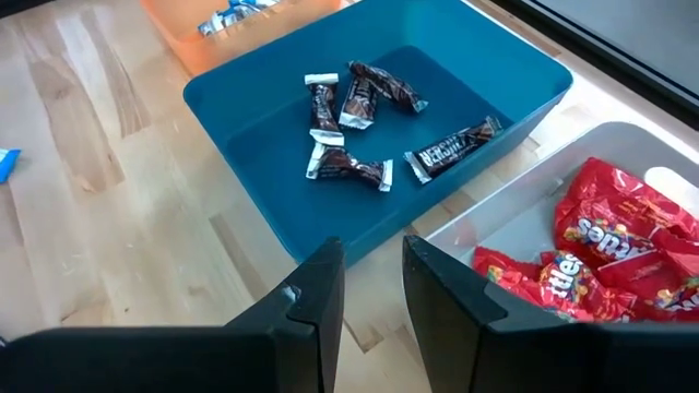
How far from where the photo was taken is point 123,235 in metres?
0.285

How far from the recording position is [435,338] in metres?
0.081

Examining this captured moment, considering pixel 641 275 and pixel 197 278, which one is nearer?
pixel 641 275

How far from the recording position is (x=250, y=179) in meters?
0.308

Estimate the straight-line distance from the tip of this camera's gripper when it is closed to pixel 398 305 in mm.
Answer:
157

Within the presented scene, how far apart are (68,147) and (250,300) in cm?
23.9

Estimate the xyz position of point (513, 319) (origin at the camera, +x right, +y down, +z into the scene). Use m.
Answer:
(0.028, 0.021, 0.060)

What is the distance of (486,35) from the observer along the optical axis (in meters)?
0.311

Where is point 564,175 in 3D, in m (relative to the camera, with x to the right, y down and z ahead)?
(0.162, -0.014, 0.264)

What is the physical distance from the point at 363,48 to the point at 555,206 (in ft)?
0.754

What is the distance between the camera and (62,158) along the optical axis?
32.5cm

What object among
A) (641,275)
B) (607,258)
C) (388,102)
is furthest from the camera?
(388,102)

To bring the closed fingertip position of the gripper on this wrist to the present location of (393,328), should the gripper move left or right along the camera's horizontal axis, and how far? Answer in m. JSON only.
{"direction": "right", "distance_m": 0.021}

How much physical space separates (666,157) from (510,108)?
0.131 metres

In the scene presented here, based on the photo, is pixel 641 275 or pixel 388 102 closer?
pixel 641 275

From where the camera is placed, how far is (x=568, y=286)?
225mm

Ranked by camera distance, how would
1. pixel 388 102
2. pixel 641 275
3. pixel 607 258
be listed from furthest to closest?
pixel 388 102 > pixel 607 258 > pixel 641 275

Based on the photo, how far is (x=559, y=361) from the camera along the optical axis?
0.043 m

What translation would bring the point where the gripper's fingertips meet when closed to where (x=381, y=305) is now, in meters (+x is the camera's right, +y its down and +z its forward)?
(0.014, 0.060, 0.143)

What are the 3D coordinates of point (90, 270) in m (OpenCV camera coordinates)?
(-0.197, 0.058, 0.270)

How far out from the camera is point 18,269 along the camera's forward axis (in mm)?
272

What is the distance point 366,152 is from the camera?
0.318 metres

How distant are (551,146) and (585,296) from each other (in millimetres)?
149

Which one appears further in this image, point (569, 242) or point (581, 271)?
point (569, 242)

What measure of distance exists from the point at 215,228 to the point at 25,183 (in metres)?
0.184

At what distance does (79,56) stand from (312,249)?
0.361 metres

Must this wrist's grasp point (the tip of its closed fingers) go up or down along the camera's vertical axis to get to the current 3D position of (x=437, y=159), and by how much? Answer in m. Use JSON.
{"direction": "up", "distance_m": 0.048}
